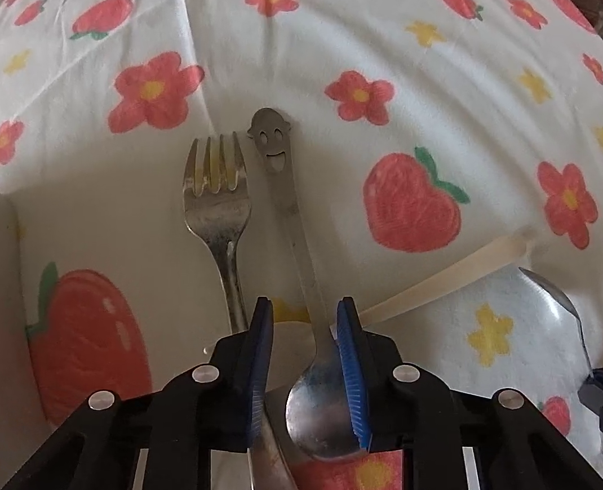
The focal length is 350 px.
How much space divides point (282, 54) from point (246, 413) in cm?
17.1

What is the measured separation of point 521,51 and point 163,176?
0.252 meters

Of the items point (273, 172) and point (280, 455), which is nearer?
point (280, 455)

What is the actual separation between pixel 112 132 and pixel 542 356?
0.809 feet

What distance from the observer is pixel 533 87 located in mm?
177

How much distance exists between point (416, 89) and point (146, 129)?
0.144 metres

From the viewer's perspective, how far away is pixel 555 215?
0.510 ft

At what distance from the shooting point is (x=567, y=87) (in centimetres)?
18.2

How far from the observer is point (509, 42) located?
187mm

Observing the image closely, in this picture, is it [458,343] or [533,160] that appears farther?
[533,160]

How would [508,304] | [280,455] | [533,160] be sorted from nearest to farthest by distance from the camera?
[280,455]
[508,304]
[533,160]

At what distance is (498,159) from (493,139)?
1.3 cm

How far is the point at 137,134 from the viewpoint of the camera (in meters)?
0.153

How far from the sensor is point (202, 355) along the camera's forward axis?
13.2 centimetres

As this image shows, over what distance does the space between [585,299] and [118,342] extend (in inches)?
9.35

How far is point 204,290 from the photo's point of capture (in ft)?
0.453

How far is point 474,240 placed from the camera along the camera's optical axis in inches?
5.87

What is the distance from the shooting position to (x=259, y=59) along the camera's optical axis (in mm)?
167

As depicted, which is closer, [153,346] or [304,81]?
[153,346]

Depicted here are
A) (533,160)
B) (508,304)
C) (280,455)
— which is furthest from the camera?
(533,160)

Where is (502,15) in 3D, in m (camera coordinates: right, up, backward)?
(0.161, 0.180, -0.196)

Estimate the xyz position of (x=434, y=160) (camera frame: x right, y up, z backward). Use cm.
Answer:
(6.5, 4.1, -15.8)

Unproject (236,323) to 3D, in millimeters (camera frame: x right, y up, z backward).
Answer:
(-26, -31, -134)
